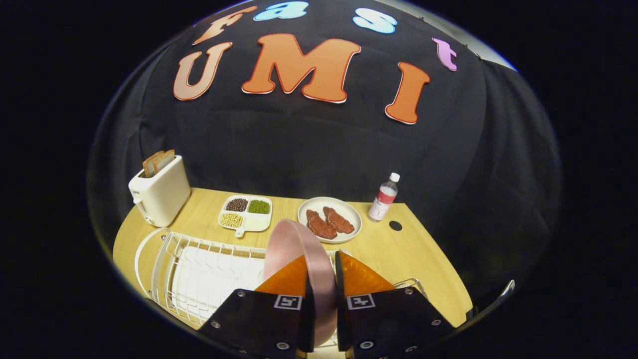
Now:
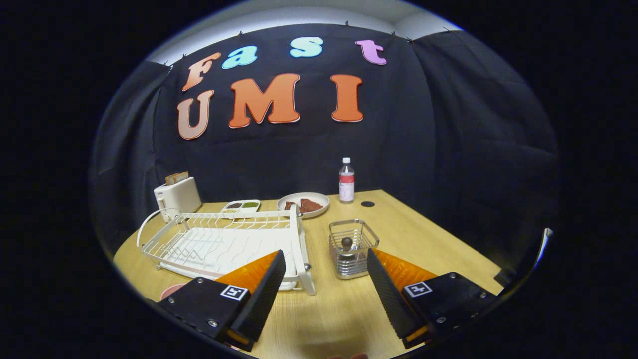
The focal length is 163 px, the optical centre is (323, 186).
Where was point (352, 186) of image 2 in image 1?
[388, 207]
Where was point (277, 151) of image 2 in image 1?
[304, 137]
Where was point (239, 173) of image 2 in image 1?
[244, 155]
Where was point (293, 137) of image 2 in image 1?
[329, 122]
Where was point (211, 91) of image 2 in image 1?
[228, 44]
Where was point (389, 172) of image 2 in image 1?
[416, 185]
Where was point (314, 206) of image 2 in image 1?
[342, 222]
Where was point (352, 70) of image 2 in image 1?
[422, 64]
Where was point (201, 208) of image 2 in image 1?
[190, 198]
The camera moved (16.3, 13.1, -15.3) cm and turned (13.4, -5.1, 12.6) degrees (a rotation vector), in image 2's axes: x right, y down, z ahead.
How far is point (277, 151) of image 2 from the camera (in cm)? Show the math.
Same point in image 1: (304, 137)
Lens distortion: too large to triangulate
Depth by eye ≈ 70.0 cm
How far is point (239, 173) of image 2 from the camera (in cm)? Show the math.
Same point in image 1: (244, 155)
Lens distortion: too large to triangulate
Depth by eye ≈ 70.6 cm
